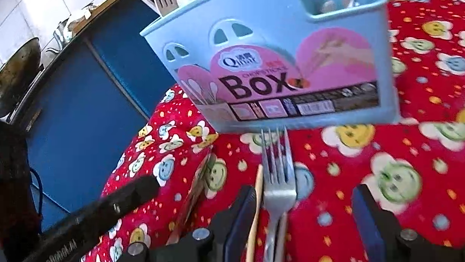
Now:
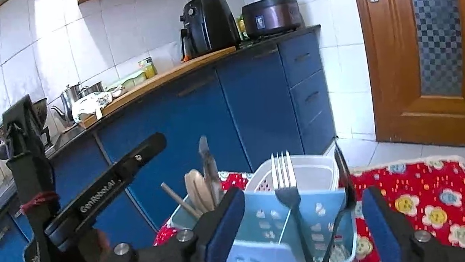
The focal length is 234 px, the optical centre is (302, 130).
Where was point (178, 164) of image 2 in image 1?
hidden
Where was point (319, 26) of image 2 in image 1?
out of view
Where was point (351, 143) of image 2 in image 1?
hidden
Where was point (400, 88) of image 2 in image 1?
out of view
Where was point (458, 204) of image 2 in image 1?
out of view
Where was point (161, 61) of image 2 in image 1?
out of view
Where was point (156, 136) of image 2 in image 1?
moved
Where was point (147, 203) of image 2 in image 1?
[147, 102]
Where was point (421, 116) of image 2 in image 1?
hidden
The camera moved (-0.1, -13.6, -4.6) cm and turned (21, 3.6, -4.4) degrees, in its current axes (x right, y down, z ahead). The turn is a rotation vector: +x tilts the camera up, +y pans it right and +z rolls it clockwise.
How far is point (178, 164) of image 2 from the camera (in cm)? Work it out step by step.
Same point in image 1: hidden, so can't triangulate
Depth by eye ≈ 66.4 cm
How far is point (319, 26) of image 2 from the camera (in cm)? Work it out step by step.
Same point in image 1: out of view, so can't triangulate
Depth by eye ≈ 130.1 cm
